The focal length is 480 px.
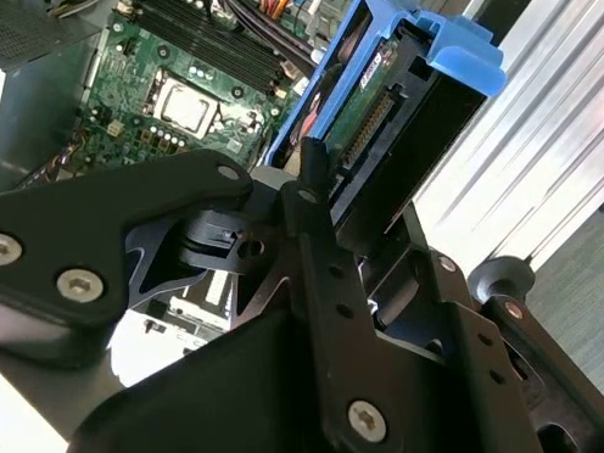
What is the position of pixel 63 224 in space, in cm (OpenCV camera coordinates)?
(-3.8, 0.0, 7.7)

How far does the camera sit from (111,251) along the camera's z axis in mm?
76

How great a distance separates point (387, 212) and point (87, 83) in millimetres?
424

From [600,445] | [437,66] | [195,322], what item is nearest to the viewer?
[600,445]

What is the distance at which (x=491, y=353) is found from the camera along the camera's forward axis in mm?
90

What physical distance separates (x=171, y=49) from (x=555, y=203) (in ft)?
1.393

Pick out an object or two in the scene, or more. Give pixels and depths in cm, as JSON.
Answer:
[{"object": "disk", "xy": [393, 100], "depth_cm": 12.3}]

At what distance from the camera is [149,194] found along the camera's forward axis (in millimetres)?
91

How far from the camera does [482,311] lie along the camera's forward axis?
0.382 feet

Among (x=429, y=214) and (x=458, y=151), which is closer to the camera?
(x=458, y=151)

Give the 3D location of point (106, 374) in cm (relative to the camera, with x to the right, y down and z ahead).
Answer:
(-2.8, 2.1, 7.0)

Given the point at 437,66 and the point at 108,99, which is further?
the point at 108,99

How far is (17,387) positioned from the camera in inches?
2.48

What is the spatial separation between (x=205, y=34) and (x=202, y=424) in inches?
16.32

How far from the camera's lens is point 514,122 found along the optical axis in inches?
18.49

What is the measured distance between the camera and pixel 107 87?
45.9 cm

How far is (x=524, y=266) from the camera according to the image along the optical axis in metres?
0.554

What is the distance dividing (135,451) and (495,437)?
0.050 m
